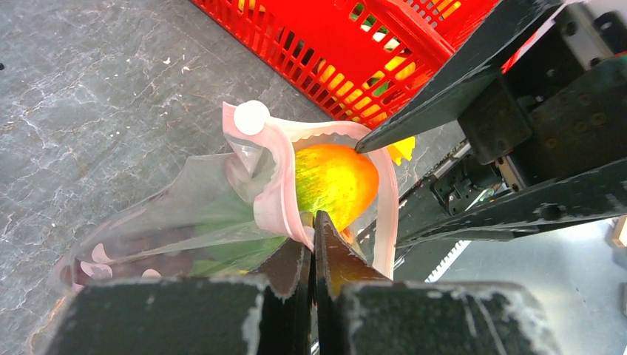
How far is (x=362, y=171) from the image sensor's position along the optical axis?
20.7 centimetres

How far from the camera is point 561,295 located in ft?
1.914

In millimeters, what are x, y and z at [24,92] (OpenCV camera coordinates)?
(-335, -98, 360)

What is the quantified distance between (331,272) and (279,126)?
92mm

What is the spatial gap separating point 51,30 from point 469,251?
0.667 metres

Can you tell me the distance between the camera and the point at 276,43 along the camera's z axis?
1.352ft

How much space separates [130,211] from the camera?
1.203 ft

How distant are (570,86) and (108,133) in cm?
43.7

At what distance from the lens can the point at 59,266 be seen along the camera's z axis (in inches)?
13.13

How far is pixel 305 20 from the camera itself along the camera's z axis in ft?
1.134

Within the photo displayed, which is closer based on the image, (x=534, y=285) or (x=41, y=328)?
(x=41, y=328)

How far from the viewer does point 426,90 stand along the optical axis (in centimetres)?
17.7

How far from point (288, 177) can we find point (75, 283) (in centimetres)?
33.1

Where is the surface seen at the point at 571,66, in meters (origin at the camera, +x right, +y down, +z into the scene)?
(0.125, -0.055, 0.156)

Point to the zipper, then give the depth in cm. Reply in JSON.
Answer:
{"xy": [270, 192], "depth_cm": 14.2}

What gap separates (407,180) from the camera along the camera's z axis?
0.524 meters

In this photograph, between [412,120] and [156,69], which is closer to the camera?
[412,120]

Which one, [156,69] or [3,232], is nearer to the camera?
[3,232]
